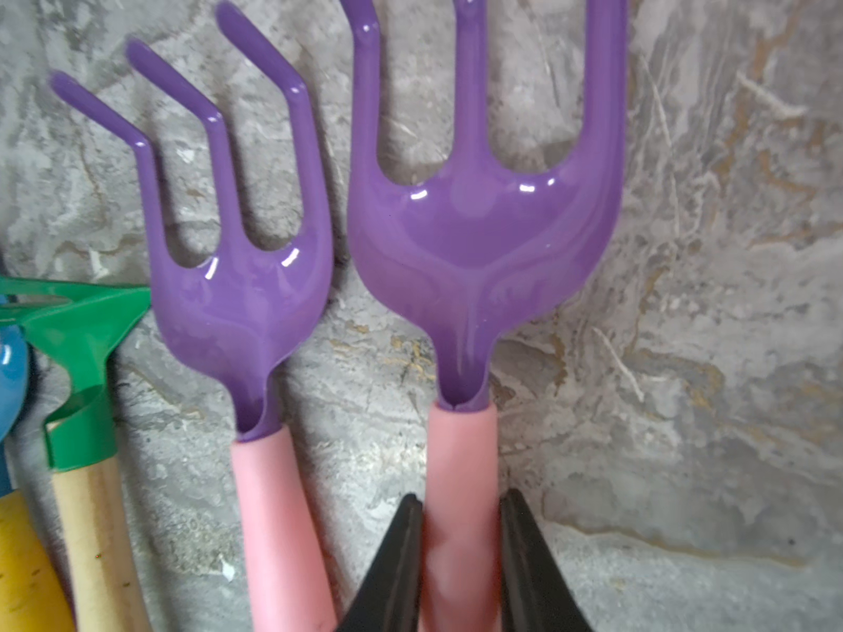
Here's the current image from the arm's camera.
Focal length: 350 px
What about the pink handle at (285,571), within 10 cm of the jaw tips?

yes

